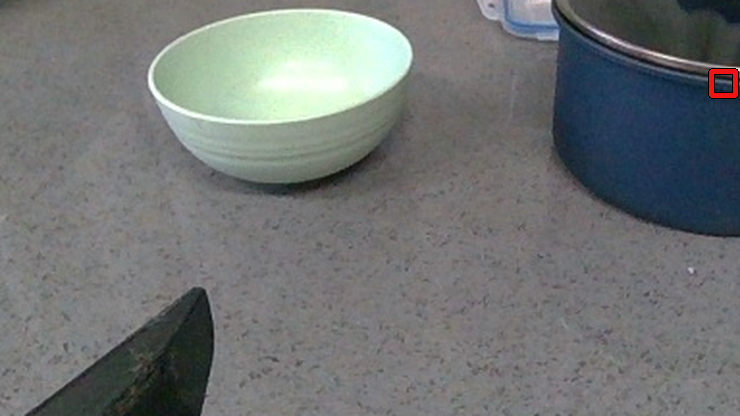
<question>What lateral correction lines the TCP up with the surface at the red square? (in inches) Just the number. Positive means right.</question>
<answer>4.0</answer>
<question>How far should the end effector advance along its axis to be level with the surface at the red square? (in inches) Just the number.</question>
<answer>8.1</answer>
